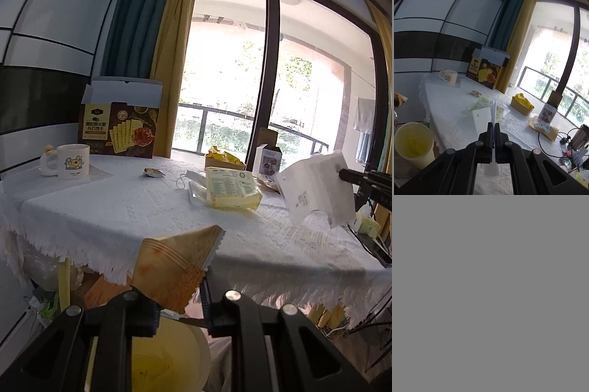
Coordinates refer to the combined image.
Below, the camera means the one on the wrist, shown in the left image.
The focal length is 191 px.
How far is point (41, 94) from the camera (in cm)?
48.1
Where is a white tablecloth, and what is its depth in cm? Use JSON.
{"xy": [120, 216], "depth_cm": 33.2}
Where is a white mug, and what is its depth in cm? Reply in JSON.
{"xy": [72, 162], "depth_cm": 42.8}
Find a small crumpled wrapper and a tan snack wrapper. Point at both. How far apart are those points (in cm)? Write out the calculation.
Small crumpled wrapper: at (154, 173), depth: about 54.9 cm
Tan snack wrapper: at (179, 268), depth: about 8.6 cm
Gap in the image plane: about 15.5 cm
Depth gap = 54.9 - 8.6 = 46.3 cm
Distance = sqrt(gap in the image plane^2 + depth gap^2) = sqrt(15.5^2 + 46.3^2) = 48.8 cm
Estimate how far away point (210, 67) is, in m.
1.861
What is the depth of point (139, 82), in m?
0.689
